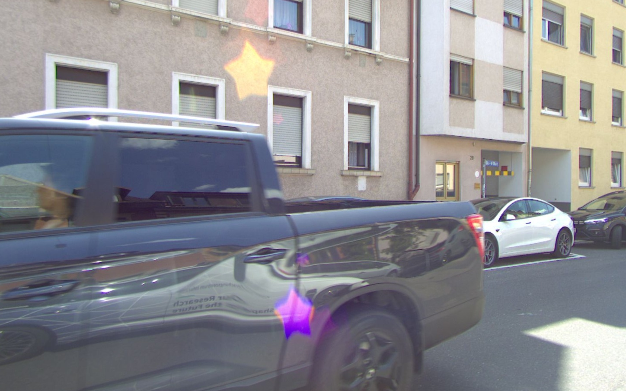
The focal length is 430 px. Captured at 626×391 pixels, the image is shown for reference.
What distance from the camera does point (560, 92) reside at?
18.2 m

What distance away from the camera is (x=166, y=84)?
907 cm

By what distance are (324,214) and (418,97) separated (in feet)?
38.3

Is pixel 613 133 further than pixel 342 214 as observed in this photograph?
Yes

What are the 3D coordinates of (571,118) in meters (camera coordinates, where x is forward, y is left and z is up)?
(18.61, -10.88, 3.17)

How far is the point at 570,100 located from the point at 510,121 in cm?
537

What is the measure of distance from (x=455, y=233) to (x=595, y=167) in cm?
2056

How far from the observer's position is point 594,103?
19.7 metres

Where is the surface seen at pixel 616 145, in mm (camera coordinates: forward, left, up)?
(21070, -14373, 2294)

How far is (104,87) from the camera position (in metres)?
8.37

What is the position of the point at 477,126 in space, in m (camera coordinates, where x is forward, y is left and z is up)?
(14.34, -5.41, 2.20)

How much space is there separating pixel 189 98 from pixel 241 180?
6.45 meters

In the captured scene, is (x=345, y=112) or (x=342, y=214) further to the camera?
(x=345, y=112)

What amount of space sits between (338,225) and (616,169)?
23.7 m

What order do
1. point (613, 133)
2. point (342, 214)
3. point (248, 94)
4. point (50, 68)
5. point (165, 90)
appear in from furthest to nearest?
1. point (613, 133)
2. point (248, 94)
3. point (165, 90)
4. point (50, 68)
5. point (342, 214)

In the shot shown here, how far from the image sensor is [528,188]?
19822 millimetres

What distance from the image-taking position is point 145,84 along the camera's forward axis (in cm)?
884

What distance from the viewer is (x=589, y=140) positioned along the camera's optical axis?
771 inches

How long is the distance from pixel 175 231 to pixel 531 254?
10.4 m

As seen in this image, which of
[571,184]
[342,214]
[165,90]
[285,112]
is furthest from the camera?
[571,184]

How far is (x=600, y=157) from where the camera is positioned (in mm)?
20209

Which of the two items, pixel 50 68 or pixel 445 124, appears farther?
pixel 445 124

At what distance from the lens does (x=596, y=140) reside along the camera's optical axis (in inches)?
786
